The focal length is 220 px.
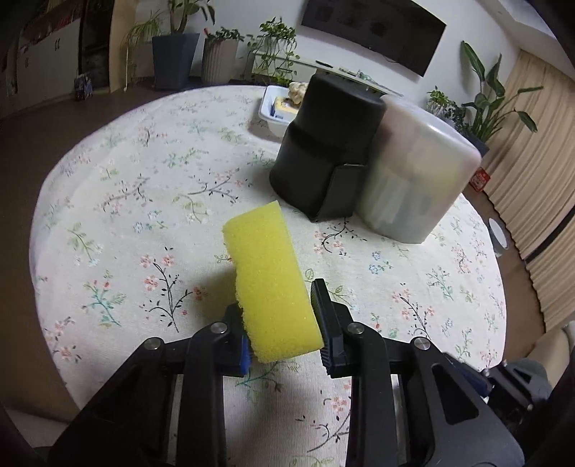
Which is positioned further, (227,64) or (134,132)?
(227,64)

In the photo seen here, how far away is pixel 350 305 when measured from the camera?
15.5 centimetres

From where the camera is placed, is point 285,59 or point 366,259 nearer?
point 366,259

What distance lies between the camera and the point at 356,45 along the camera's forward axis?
1461 mm

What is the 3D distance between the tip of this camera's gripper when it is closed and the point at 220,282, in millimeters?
45

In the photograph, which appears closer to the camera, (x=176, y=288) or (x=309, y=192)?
(x=176, y=288)

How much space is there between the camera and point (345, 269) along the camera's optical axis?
17.5cm

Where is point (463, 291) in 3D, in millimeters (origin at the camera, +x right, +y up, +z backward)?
(210, -73, -194)

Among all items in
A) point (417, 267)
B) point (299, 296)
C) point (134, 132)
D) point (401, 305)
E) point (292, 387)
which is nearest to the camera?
point (299, 296)

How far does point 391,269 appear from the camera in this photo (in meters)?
0.19

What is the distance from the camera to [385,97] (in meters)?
0.17

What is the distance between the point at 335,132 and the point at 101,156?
0.26 meters

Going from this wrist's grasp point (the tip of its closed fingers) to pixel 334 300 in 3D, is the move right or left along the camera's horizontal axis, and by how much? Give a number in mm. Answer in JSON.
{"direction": "right", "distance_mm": 36}

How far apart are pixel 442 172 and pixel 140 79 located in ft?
8.37

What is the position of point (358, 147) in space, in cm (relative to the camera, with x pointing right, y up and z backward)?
(5.8, 6.7, -16.3)

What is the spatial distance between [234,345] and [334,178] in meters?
0.14

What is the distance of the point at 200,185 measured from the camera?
192 mm

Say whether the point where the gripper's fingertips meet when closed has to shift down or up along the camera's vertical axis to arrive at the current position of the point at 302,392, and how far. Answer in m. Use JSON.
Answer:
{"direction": "down", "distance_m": 0.063}

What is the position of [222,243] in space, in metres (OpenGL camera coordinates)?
(-0.047, -0.010, -0.161)

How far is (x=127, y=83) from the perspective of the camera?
4.610ft

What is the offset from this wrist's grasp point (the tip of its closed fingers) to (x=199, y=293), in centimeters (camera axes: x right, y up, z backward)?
(-5.6, -0.6, -0.3)

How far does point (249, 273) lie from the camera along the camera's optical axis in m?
0.08

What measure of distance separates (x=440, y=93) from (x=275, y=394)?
2.62 m

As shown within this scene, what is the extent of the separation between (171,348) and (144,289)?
0.07 metres

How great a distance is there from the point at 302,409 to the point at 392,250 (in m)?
0.17

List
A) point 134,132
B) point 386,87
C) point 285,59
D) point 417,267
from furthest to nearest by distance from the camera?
point 386,87 → point 285,59 → point 134,132 → point 417,267

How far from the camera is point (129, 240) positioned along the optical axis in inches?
5.44
